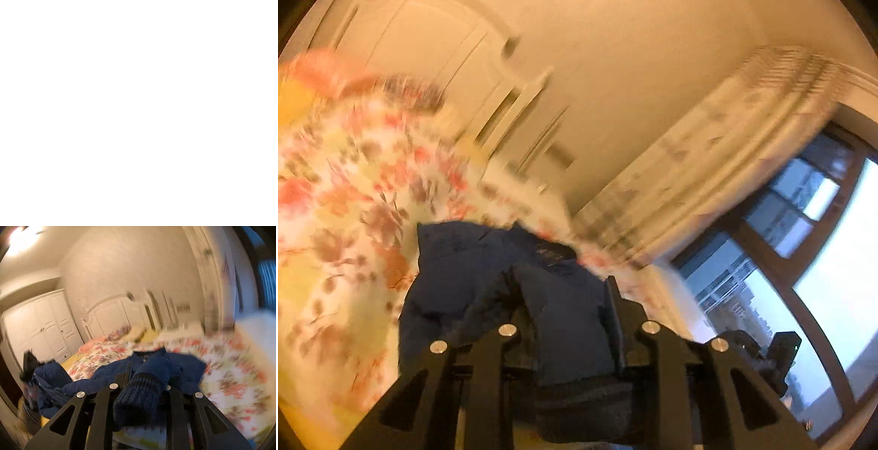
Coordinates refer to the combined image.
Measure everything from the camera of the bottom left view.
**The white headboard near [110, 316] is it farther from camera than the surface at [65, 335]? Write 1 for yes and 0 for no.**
0

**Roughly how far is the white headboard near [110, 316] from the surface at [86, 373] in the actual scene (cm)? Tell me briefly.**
As the crow flies, the white headboard near [110, 316] to the surface at [86, 373] is 127.1 cm.

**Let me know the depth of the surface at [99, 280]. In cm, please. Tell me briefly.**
The camera sees the surface at [99, 280] at a depth of 148.2 cm.

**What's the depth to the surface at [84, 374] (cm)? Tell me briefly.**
Relative to the camera, the surface at [84, 374] sits at a depth of 58.0 cm.

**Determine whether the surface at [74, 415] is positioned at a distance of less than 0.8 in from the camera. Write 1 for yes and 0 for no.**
0

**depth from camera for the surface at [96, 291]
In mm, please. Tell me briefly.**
The surface at [96, 291] has a depth from the camera of 1608 mm.

